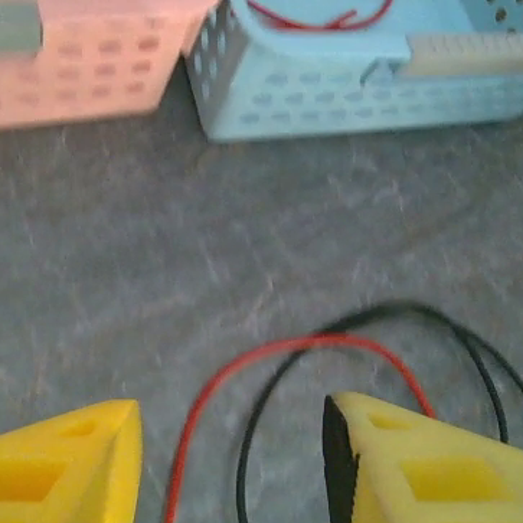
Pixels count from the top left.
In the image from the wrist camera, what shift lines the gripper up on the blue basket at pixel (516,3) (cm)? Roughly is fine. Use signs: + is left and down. (-16, -4)
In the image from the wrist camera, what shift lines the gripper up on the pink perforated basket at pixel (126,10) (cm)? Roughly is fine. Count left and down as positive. (3, -5)
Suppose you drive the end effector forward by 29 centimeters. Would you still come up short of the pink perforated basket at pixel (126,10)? no
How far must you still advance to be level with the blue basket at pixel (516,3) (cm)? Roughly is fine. 27
